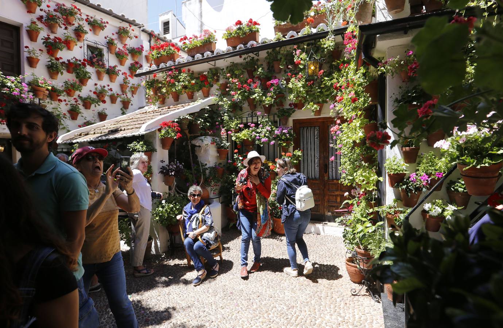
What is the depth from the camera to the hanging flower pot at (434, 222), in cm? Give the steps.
Opposite edges: (421, 211), (444, 219)
Actual size across the view ≈ 26.3 cm
Size in pixels = √((444 - 421)² + (219 - 211)²) = 24 px
Focal length ≈ 270 px
Distance from the camera = focal length · actual size / size in pixels = 270 · 26.3 / 24 = 295.9 cm
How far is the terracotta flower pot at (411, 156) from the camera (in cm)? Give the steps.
Opposite edges: (400, 149), (419, 149)
Actual size across the view ≈ 21.7 cm
Size in pixels = 419 - 400 = 19 px
Distance from the camera = focal length · actual size / size in pixels = 270 · 21.7 / 19 = 308.4 cm
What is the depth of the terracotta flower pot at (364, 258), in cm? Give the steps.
Opposite edges: (364, 250), (364, 269)
Actual size across the view ≈ 24.8 cm
Size in pixels = 269 - 250 = 19 px
Distance from the camera = focal length · actual size / size in pixels = 270 · 24.8 / 19 = 352.4 cm
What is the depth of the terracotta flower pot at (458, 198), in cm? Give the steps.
Opposite edges: (448, 196), (471, 196)
Actual size across the view ≈ 24.0 cm
Size in pixels = 471 - 448 = 23 px
Distance from the camera = focal length · actual size / size in pixels = 270 · 24.0 / 23 = 281.7 cm
